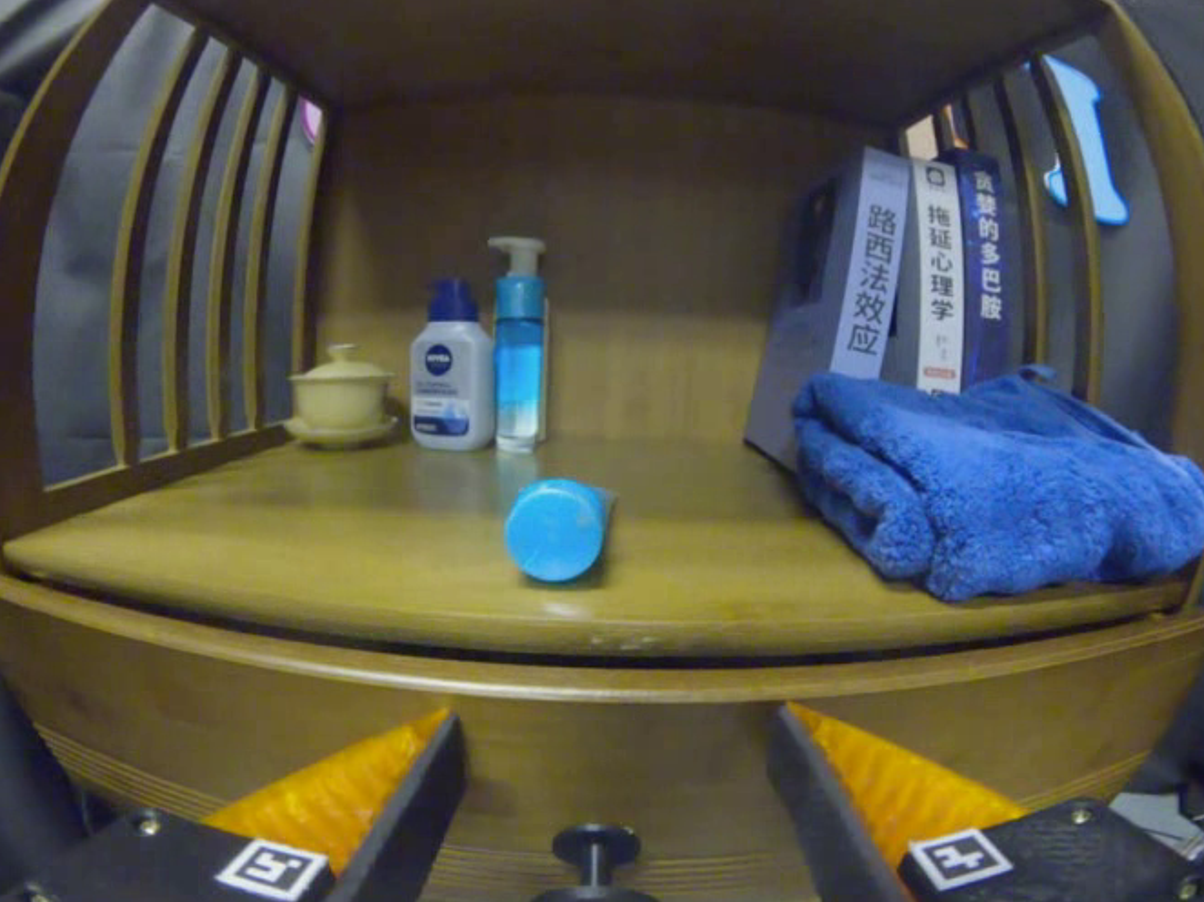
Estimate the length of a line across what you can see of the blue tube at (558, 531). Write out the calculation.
Actual span: about 3.3 cm
Endpoints: (504, 526), (607, 536)
Span in the image = sqrt((607 - 504)^2 + (536 - 526)^2) = 103 px
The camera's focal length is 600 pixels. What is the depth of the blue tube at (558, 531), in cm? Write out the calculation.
Depth = focal length * actual span / span in the image = 600 * 3.3 / 103 = 19.2 cm
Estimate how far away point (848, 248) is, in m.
0.331
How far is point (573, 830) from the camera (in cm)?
14.9
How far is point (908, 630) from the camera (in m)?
0.171
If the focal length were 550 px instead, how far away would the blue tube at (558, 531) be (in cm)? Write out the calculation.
Depth = focal length * actual span / span in the image = 550 * 3.3 / 103 = 17.6 cm
